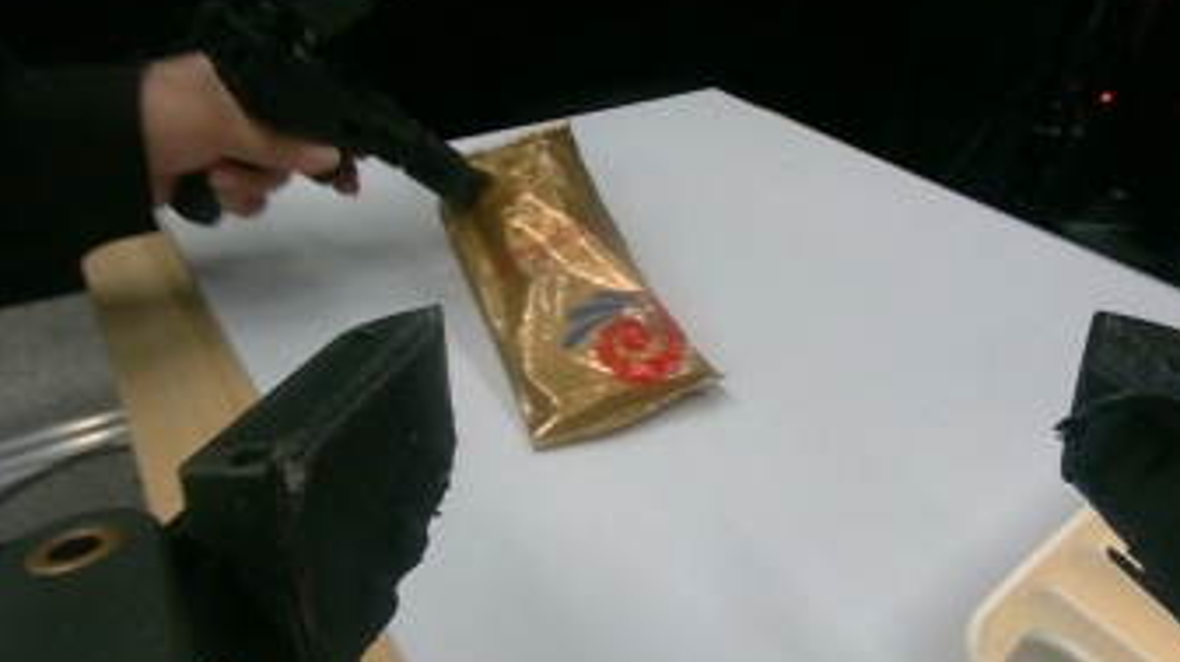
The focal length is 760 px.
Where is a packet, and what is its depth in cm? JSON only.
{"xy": [604, 359], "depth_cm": 36.0}
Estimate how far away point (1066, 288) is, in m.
0.485
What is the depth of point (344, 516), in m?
0.069
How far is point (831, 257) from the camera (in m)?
0.501
